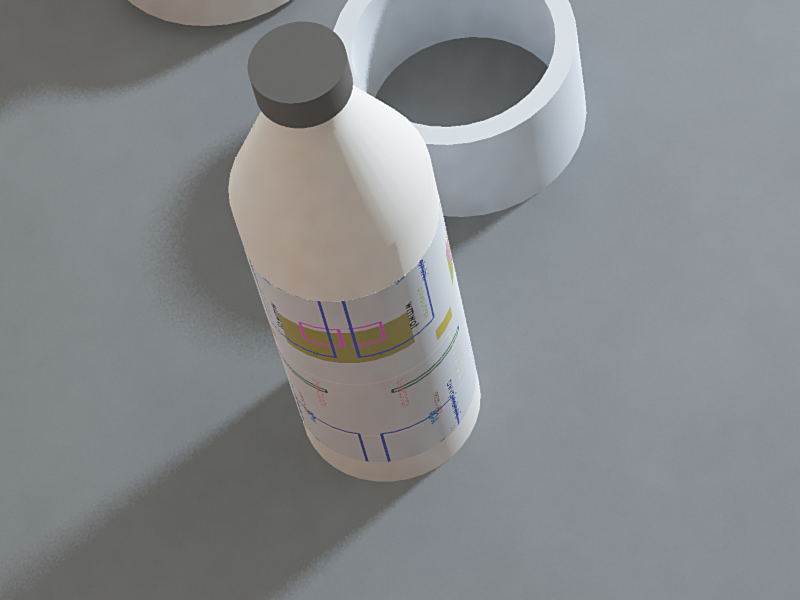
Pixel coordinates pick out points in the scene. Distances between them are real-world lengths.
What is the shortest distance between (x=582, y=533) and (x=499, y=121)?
6.02 inches

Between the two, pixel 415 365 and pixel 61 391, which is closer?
pixel 415 365

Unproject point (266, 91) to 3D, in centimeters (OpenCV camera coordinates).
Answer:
(-3.9, -6.2, 80.5)

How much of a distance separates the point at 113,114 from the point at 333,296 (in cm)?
23.9

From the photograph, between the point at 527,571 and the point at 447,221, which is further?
the point at 447,221

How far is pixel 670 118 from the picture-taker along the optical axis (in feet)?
3.389

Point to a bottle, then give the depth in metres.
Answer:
(352, 263), 0.845 metres

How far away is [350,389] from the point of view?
0.912 m

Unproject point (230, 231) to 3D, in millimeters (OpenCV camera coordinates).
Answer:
(-64, -26, 1033)

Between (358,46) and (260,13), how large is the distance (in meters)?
0.071

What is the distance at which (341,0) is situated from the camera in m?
1.083

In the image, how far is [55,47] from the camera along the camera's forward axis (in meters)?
1.090

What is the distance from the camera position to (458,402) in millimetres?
950

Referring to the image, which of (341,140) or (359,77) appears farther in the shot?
(359,77)

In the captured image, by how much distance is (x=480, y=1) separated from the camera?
1.045 metres

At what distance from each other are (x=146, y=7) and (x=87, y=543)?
23.3 centimetres

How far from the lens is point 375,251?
0.845 metres

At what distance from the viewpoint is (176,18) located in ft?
3.544
